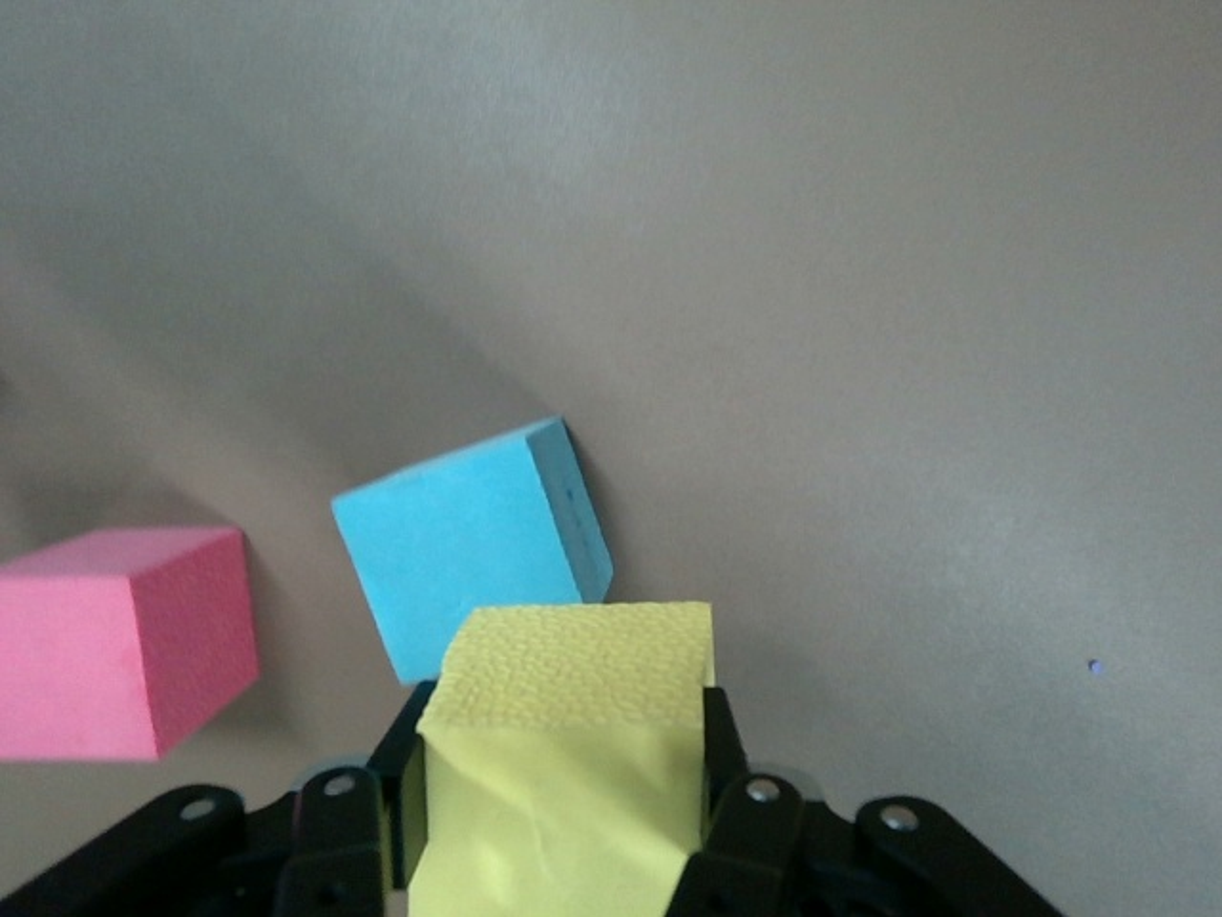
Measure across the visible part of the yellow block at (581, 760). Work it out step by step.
True size ≈ 5.0 cm
Endpoints: (426, 760), (701, 760)
Size in pixels = 701 − 426 = 275 px
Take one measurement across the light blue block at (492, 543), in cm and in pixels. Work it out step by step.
True size ≈ 7.5 cm
Endpoints: (366, 593), (590, 506)
Size in pixels = √((590 − 366)² + (593 − 506)²) = 240 px
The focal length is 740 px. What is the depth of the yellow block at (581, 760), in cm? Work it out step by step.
Depth = focal length × true size / size in pixels = 740 × 5.0 / 275 = 13.5 cm
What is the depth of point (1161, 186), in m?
0.229
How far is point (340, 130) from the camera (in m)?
0.250
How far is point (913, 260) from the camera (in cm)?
23.9
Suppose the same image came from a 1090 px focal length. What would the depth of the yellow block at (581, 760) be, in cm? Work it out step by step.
Depth = focal length × true size / size in pixels = 1090 × 5.0 / 275 = 19.8 cm
